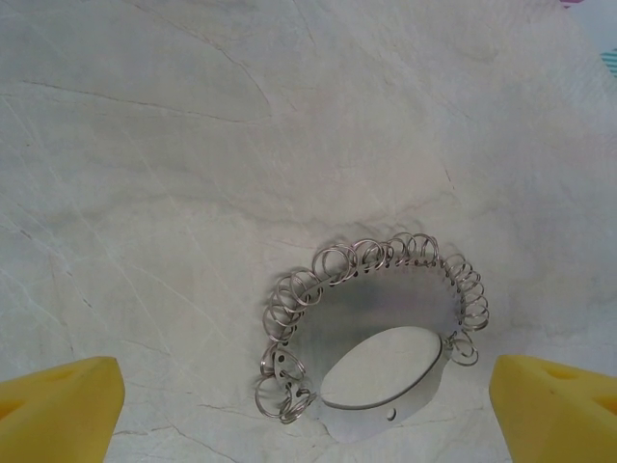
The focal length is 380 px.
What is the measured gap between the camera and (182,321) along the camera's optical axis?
0.195 m

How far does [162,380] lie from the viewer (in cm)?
18.9

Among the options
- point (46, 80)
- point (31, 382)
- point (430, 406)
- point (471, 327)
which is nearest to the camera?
point (31, 382)

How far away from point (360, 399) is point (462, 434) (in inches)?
4.74

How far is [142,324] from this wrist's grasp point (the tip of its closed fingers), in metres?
0.122

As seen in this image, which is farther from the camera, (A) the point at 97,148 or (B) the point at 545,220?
(B) the point at 545,220

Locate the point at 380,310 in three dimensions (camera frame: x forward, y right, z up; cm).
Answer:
(26.4, 5.4, -5.4)

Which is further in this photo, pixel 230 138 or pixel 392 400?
pixel 392 400

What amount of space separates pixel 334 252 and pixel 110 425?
172 mm

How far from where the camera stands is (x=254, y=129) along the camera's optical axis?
0.216 metres

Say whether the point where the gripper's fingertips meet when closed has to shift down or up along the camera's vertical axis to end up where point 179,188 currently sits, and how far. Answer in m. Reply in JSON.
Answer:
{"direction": "up", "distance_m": 0.058}

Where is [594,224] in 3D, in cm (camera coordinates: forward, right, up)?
(43.8, 34.1, 1.0)

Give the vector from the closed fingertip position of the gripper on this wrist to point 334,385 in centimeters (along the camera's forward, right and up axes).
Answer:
(15.0, 1.9, -6.3)

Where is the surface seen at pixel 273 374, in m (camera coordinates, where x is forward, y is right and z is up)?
(0.220, -0.017, -0.083)

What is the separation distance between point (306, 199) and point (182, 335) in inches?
4.13

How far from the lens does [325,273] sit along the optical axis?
24.0 cm

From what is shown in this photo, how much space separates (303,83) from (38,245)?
0.549ft

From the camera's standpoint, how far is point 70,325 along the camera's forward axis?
0.555 feet

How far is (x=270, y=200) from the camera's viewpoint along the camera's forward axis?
0.727 feet

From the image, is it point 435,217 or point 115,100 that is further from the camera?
point 435,217

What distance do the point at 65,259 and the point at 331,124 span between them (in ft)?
0.549

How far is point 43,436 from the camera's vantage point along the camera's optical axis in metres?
0.067

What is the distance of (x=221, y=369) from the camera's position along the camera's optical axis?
20.5 centimetres

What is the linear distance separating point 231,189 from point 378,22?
0.166m

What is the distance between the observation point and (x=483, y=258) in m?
0.327

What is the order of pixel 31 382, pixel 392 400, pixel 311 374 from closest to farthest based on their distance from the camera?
pixel 31 382
pixel 311 374
pixel 392 400

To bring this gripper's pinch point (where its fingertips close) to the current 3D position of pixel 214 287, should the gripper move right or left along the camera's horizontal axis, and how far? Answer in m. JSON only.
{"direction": "left", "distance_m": 0.048}
